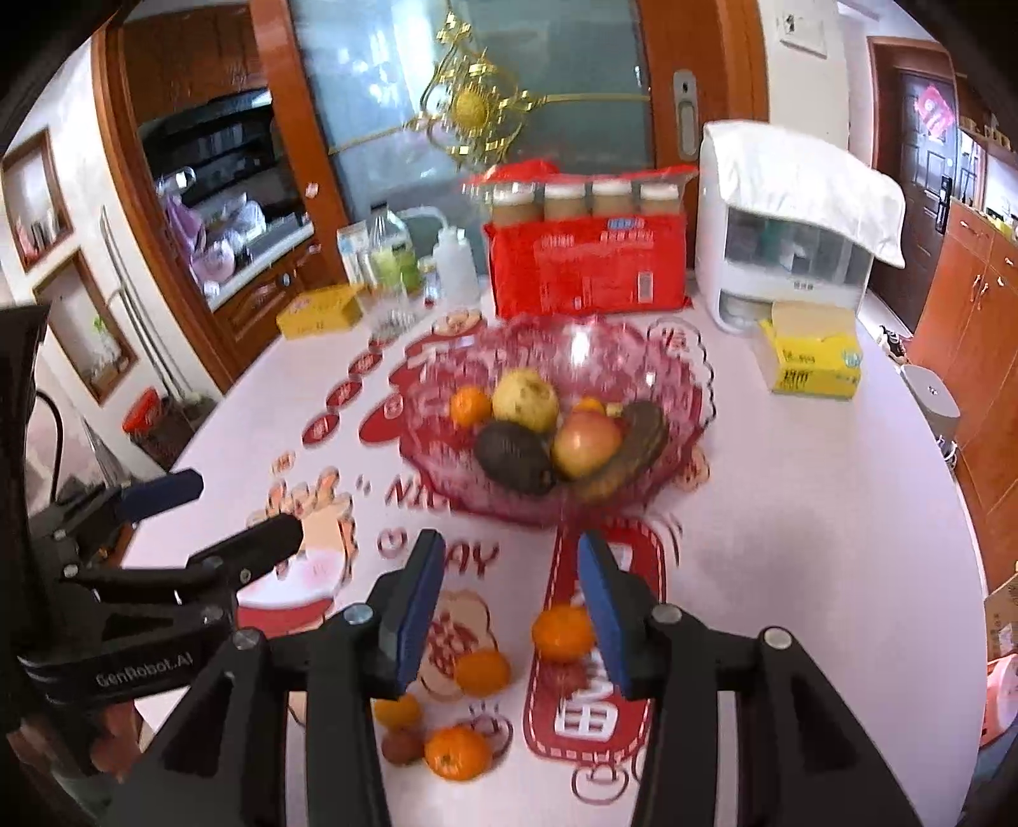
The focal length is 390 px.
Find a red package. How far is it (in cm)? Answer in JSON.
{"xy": [581, 265], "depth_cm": 48.0}
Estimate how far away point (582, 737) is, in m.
0.21
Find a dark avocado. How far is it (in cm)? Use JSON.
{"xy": [510, 451], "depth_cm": 31.9}
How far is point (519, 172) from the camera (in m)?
0.43
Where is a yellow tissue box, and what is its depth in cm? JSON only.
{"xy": [807, 351], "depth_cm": 35.6}
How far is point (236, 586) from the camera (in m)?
0.10
